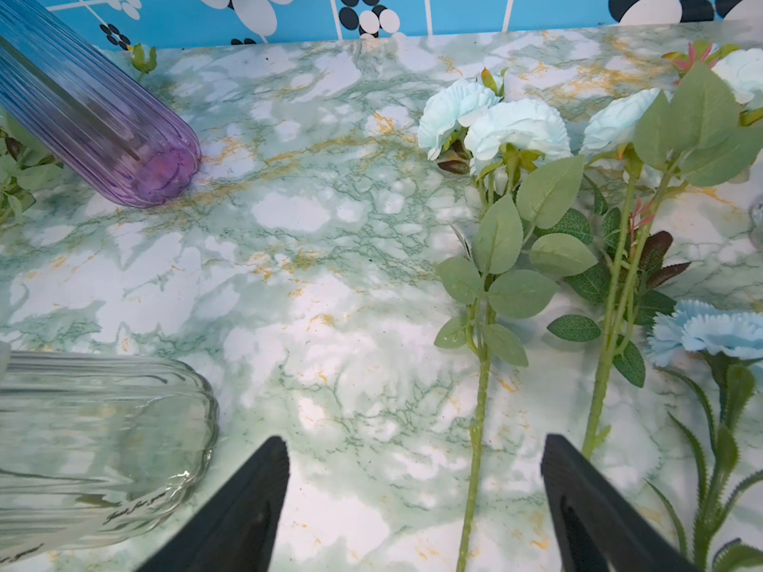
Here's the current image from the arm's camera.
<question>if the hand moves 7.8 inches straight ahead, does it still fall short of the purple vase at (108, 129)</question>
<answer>Yes.</answer>
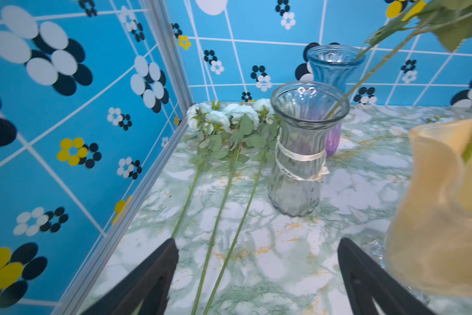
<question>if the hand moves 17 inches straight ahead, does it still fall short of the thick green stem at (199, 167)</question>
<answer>No.</answer>
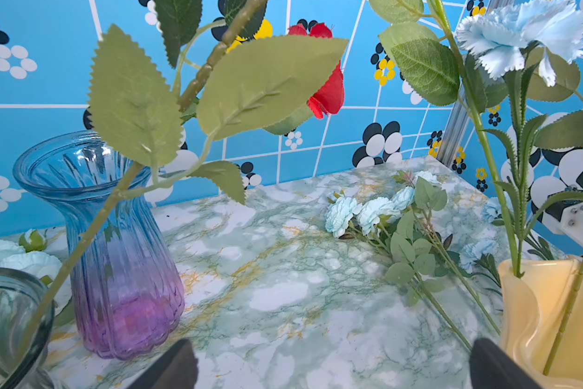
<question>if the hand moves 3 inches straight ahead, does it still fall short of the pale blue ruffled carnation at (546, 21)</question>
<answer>Yes.</answer>
